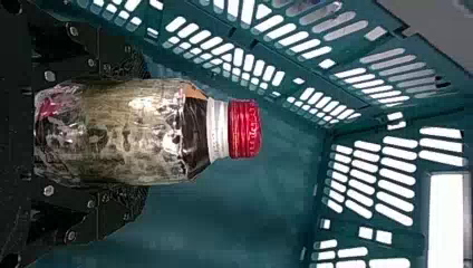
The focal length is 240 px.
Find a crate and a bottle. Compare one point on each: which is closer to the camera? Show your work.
Crate: pixel (268, 206), depth: about 33.8 cm
Bottle: pixel (134, 131), depth: about 13.5 cm
Compare the depths: 13.5 < 33.8
Answer: bottle
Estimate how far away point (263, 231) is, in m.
0.33
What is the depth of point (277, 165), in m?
0.35
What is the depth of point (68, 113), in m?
0.14
